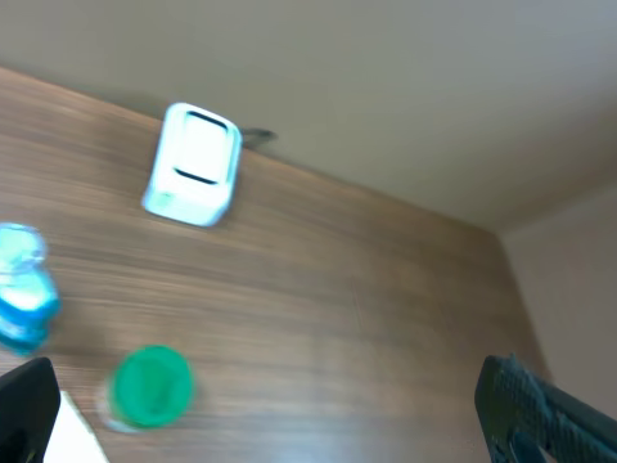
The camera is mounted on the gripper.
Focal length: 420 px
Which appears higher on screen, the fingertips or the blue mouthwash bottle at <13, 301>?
The blue mouthwash bottle at <13, 301> is higher in the photo.
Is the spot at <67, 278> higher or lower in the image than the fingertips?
In the image, the spot at <67, 278> appears higher than the fingertips.
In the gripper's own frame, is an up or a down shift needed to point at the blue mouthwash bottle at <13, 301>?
In gripper coordinates, the vertical direction toward the blue mouthwash bottle at <13, 301> is down.
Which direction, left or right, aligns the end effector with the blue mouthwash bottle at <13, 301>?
With respect to the fingers, the blue mouthwash bottle at <13, 301> is located on the left.
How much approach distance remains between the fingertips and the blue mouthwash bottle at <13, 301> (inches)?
In the gripper's forward direction, the gap from the tips to the blue mouthwash bottle at <13, 301> measures 6.1 inches.
